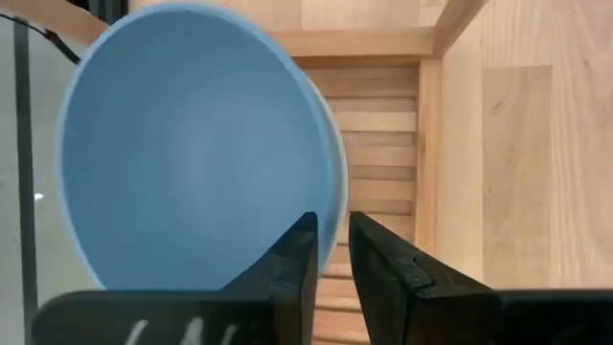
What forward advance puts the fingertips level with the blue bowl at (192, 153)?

3.2 inches.

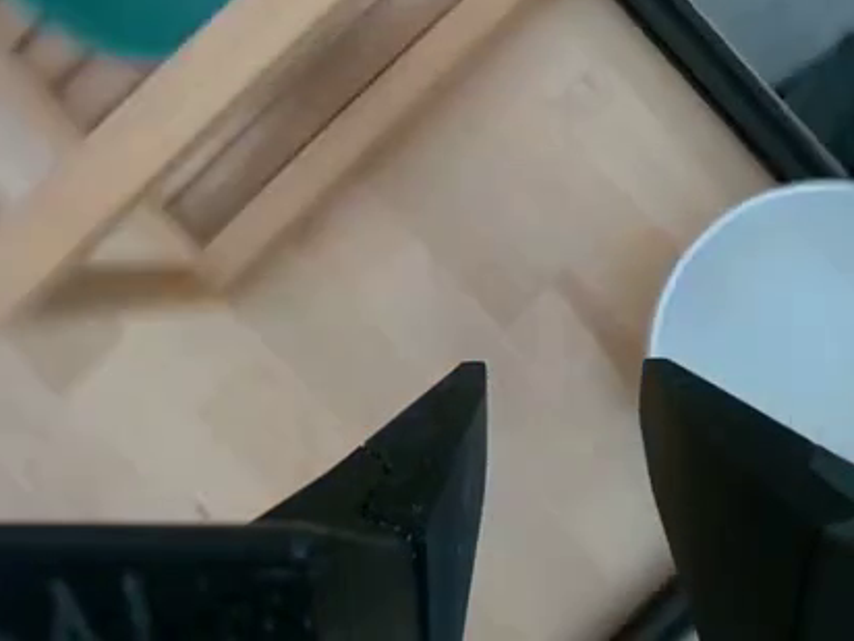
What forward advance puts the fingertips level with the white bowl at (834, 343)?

7.4 inches.

